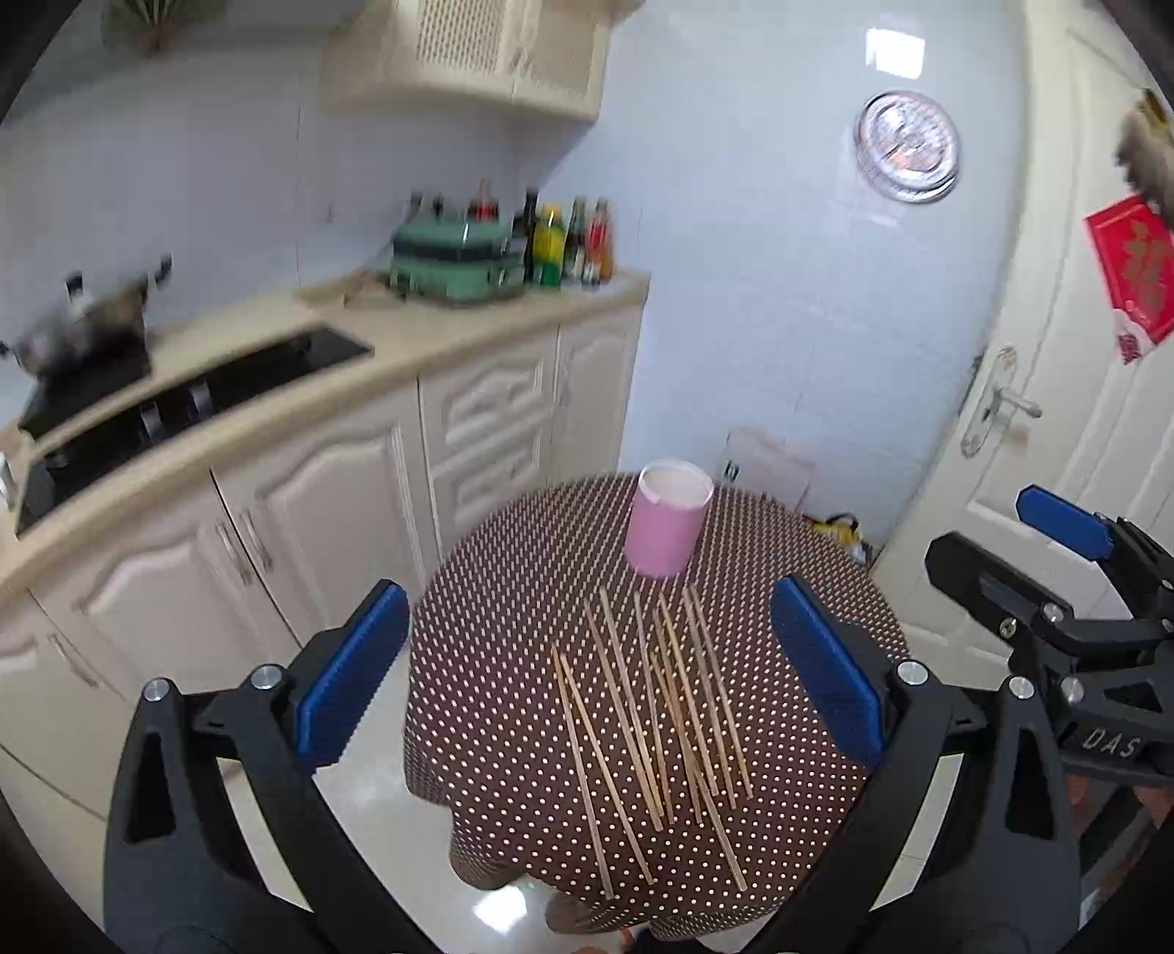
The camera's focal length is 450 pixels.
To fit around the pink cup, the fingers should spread 7.6 cm.
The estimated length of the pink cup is 13.6 cm.
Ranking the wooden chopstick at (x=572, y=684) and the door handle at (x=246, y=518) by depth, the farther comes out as the door handle.
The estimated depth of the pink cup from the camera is 47.2 cm.
